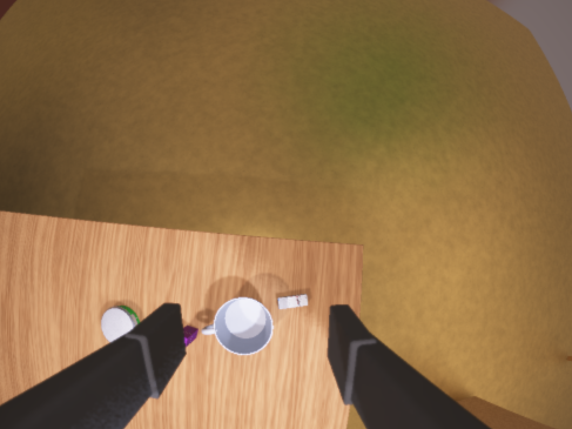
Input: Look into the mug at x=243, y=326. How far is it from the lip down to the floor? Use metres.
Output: 0.089 m
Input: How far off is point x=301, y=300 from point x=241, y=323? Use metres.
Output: 0.127 m
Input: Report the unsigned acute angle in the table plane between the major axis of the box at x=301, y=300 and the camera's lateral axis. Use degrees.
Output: 7°
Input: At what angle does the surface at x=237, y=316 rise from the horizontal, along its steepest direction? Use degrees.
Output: 0°
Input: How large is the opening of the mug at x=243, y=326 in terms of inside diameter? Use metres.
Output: 0.095 m
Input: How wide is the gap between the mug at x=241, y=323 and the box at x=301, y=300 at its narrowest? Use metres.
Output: 0.024 m
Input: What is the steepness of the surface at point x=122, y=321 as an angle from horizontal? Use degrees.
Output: 1°
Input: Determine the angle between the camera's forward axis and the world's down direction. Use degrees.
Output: 15°
